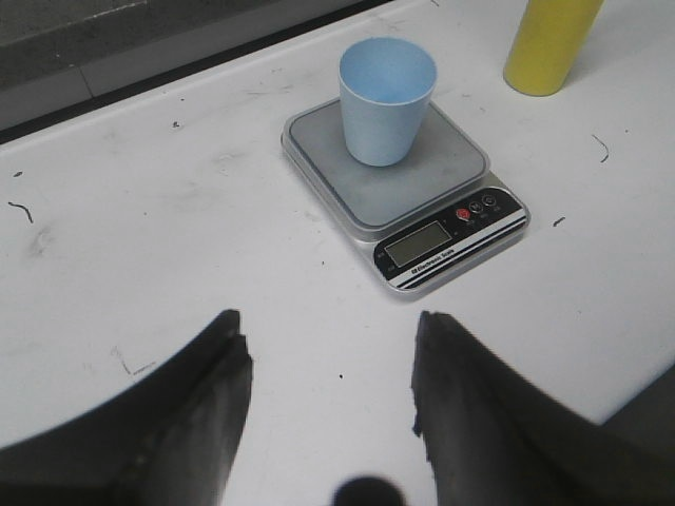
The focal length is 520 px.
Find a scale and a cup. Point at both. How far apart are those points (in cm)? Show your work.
Scale: pixel (425, 216), depth ≈ 43.2 cm
Cup: pixel (387, 73), depth ≈ 42.4 cm
Gap across the image ≈ 12.1 cm
Depth gap = 43.2 - 42.4 = 0.8 cm
Straight-line distance = √(gap across the image² + depth gap²) = √(12.1² + 0.8²) = 12.1 cm
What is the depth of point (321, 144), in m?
0.454
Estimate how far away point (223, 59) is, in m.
0.571
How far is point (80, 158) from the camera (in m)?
0.485
